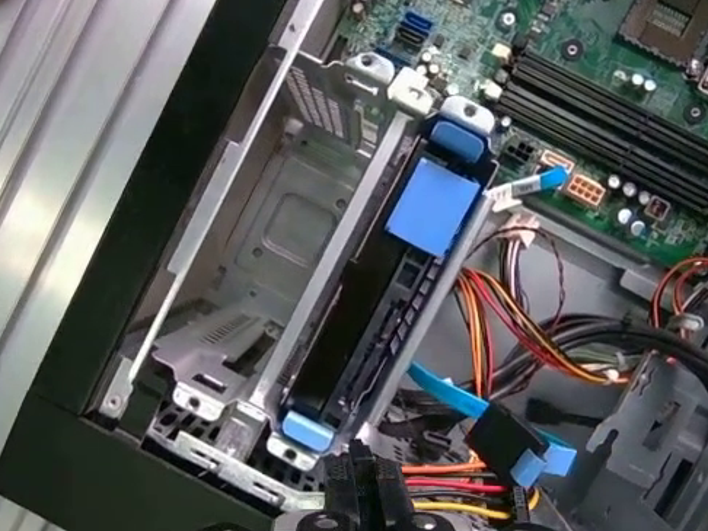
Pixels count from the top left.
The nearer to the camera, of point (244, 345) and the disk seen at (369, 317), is the disk seen at (369, 317).
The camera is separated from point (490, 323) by 30.0 cm.
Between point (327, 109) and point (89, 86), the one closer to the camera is point (327, 109).
